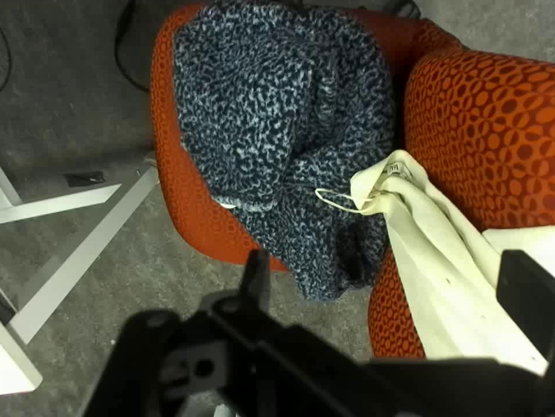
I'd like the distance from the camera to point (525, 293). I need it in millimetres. Approximately 135 millimetres.
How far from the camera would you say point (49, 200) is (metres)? About 1.274 metres.
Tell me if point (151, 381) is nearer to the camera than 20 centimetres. yes
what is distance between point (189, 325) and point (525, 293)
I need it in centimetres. About 10.7 centimetres.
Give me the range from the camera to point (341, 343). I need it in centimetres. Close to 172.0 centimetres.
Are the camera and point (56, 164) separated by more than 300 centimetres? no
